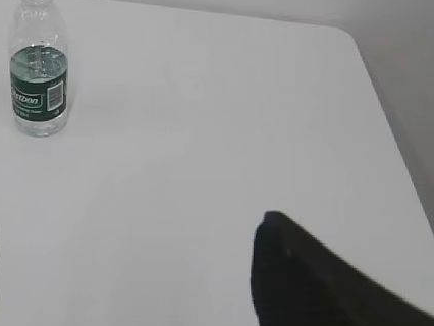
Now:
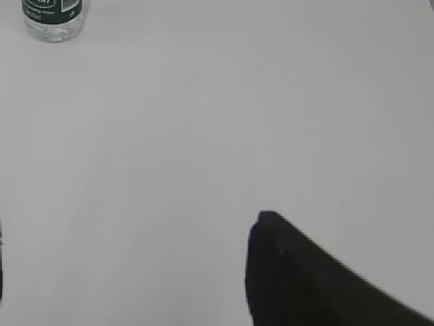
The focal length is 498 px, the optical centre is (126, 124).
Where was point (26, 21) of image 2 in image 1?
[16, 119]
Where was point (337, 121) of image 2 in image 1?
[300, 207]
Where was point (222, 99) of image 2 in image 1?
[195, 187]
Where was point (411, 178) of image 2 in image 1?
[369, 260]
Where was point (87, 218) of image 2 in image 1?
[69, 305]
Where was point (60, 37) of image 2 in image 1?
[46, 132]
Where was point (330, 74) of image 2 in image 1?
[292, 163]
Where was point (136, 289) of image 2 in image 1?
out of view
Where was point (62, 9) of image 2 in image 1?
[48, 109]
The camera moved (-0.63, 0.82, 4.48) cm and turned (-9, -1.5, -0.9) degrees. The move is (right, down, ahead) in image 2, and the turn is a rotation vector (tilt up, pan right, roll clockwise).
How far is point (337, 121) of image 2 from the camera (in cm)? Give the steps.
Match in image 1: (300, 207)
Lens distortion: small
Corrected for the turn = (300, 207) rotated by (9, 1.5, 0.9) degrees = (312, 131)
Disparity in x = 312 − 337 = -25 px
Pixels from centre = 312 − 126 = 186 px
Depth = (focal length × move right − pixels from centre × move ahead) ÷ disparity = (498 × (-0.63) − 186 × 4.48) ÷ (-25) = (-313.74 − 833.28) ÷ (-25) = -1147.02 ÷ (-25) = 45.9 cm
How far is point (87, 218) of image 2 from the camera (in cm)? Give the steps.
Match in image 1: (69, 305)
Lens distortion: small
Corrected for the turn = (69, 305) rotated by (9, 1.5, 0.9) degrees = (82, 219)
Disparity in x = 82 − 87 = -5 px, too small to triangulate
Estimated depth ≈ 37.6 cm
